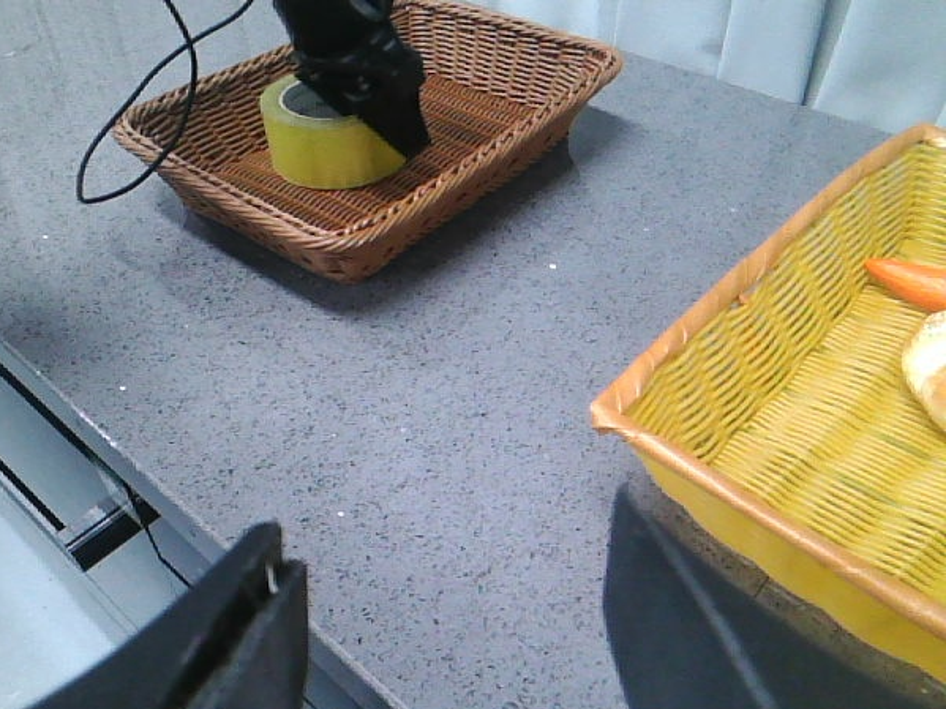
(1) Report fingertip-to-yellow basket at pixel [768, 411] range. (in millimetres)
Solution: 351 mm
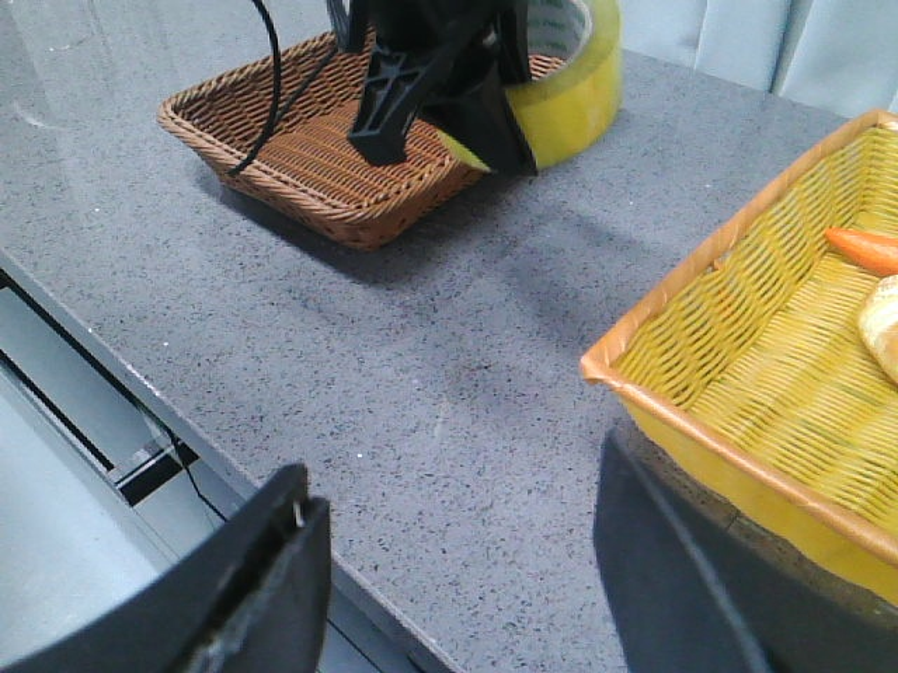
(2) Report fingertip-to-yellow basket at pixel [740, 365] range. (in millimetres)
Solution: 354 mm
